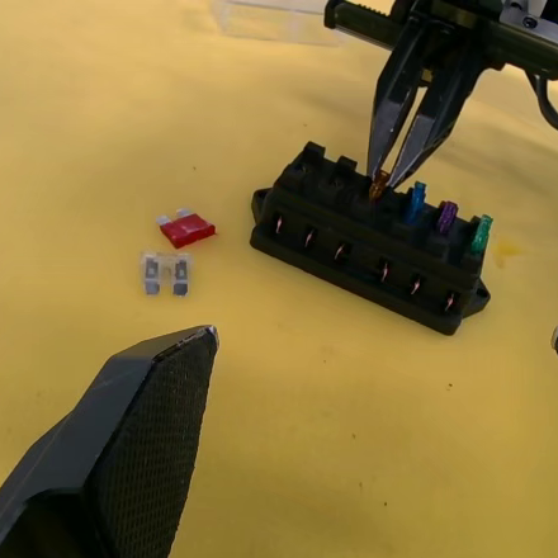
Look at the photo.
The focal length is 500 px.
The camera is separated from the red fuse @ 188,228 by 0.21 m.
